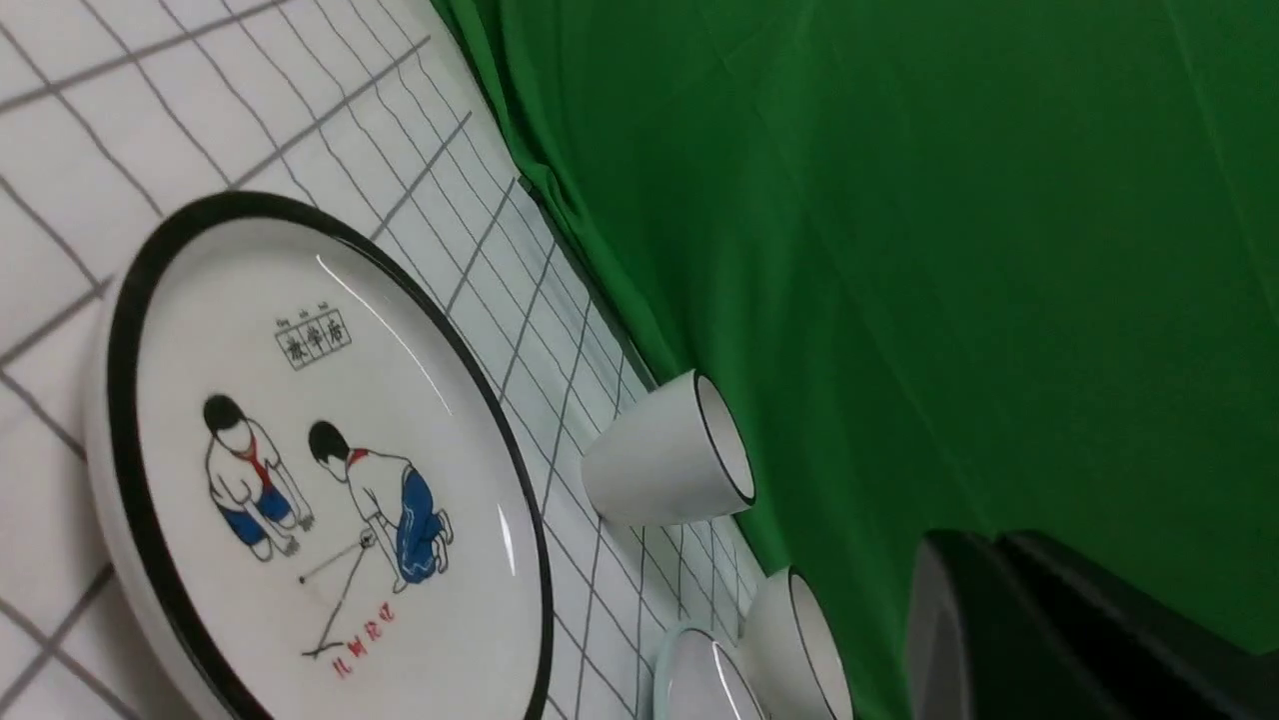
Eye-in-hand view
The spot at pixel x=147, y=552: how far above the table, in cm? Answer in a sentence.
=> Its height is 2.3 cm.
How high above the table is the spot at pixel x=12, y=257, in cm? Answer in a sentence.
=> It's 0.0 cm up.
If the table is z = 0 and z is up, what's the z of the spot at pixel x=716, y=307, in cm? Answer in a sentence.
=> It's 6.8 cm up.
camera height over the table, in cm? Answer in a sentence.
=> It's 16.8 cm up.
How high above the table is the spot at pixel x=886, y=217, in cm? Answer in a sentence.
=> Its height is 20.3 cm.
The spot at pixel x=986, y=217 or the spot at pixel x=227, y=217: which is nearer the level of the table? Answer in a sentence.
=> The spot at pixel x=227, y=217 is lower.
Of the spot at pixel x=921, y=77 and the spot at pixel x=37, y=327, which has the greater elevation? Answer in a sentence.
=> It's the spot at pixel x=921, y=77.
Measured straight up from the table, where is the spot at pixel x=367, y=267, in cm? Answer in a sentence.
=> Its height is 1.9 cm.
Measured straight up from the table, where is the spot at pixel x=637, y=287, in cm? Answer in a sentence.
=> Its height is 2.3 cm.
